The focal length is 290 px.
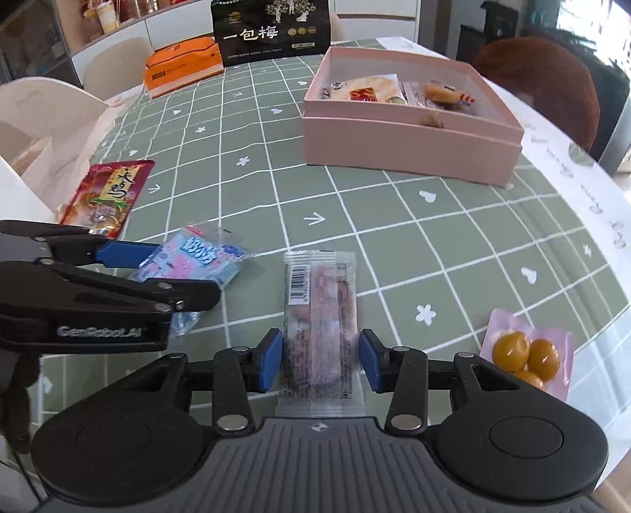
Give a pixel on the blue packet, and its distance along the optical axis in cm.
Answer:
(193, 261), 18.4 cm

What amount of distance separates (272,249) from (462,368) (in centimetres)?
15.9

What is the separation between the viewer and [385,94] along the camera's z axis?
0.251 meters

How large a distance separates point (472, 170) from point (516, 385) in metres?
0.223

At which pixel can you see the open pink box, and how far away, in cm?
(410,118), 20.8 cm

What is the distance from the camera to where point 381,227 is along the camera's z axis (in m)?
0.216

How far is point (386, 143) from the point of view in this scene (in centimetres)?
23.0

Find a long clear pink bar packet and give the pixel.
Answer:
(320, 328)

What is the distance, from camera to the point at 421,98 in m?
0.278

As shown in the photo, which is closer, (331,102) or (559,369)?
(559,369)

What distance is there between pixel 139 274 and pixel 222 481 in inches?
7.16

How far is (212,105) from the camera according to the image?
0.364m

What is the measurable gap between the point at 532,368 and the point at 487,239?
10.7 cm

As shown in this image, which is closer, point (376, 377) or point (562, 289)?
point (376, 377)

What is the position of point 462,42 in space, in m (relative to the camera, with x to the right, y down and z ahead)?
(1.069, -1.683, 1.520)

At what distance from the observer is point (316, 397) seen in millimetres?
125

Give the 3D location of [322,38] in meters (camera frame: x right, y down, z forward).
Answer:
(0.008, -0.461, 0.463)

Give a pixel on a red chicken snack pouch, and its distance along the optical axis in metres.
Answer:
[109, 193], 0.248 metres

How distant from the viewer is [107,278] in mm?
106

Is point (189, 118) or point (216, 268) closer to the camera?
point (216, 268)

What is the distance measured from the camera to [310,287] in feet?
0.505
